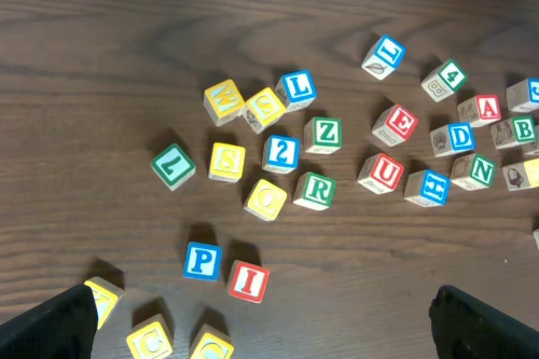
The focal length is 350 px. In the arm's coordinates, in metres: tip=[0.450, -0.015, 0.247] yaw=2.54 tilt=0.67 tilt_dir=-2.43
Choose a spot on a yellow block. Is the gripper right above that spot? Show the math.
Yellow block: at (148, 342)
Where the gripper would land: (206, 266)
Offset right in the picture ≈ -0.046 m
Offset up in the picture ≈ -0.062 m
Picture right, in the arm's axes = (cos(yaw), sin(yaw)) = (cos(2.54), sin(2.54)) = (-0.824, 0.566)
Picture up, in the arm's axes = (-sin(yaw), cos(yaw)) = (-0.566, -0.824)
Move = offset right × picture right + offset up × picture up = -0.046 × (-0.824, 0.566) + (-0.062) × (-0.566, -0.824) = (0.073, 0.025) m
Goal = tip + move = (0.450, -0.015) + (0.073, 0.025) = (0.523, 0.010) m
Length of the move = √(0.073² + 0.025²) = 0.077 m
Lined up (within 0.02 m)? 0.077 ≥ 0.02, so no
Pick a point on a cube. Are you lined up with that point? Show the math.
Cube: at (383, 58)
Where the gripper would land: (206, 266)
Offset right in the picture ≈ 0.180 m
Offset up in the picture ≈ 0.220 m
Picture right, in the arm's axes = (cos(yaw), sin(yaw)) = (cos(2.54), sin(2.54)) = (-0.824, 0.566)
Picture up, in the arm's axes = (-sin(yaw), cos(yaw)) = (-0.566, -0.824)
Move = offset right × picture right + offset up × picture up = 0.180 × (-0.824, 0.566) + 0.220 × (-0.566, -0.824) = (-0.273, -0.079) m
Goal = tip + move = (0.450, -0.015) + (-0.273, -0.079) = (0.177, -0.094) m
Length of the move = √((-0.273)² + (-0.079)²) = 0.284 m
Lined up (within 0.02 m)? 0.284 ≥ 0.02, so no
